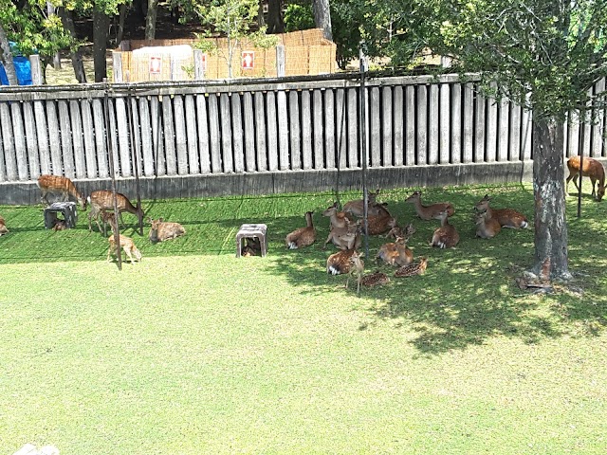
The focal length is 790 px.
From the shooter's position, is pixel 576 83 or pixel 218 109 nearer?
pixel 576 83

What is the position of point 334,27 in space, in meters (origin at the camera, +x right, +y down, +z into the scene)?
(1.26, -8.19, 32.09)

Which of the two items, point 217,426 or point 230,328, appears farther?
point 230,328

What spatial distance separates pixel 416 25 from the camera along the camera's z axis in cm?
980

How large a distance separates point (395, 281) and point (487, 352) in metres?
2.44

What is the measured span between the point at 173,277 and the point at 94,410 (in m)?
3.92

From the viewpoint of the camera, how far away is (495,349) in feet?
26.6

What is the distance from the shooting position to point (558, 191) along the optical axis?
9617mm

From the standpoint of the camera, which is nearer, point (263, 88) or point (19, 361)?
point (19, 361)

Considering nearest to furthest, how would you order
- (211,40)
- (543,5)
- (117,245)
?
(543,5) < (117,245) < (211,40)

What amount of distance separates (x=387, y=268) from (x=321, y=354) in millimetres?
2928

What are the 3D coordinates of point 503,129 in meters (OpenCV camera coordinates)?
(3.92, -1.93, 15.42)

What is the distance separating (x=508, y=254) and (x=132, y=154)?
26.4ft

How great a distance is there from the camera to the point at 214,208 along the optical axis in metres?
14.8

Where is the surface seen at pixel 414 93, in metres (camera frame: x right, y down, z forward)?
(2.18, -2.63, 15.38)

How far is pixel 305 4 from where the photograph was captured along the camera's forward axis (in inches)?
1501

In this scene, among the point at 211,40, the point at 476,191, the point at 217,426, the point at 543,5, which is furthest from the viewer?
the point at 211,40

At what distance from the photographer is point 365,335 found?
28.3 feet

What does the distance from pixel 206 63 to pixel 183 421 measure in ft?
66.0

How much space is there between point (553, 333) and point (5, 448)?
18.1ft

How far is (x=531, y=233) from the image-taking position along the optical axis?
39.0 ft

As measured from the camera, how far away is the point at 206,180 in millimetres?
15555

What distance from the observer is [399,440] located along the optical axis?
640 cm
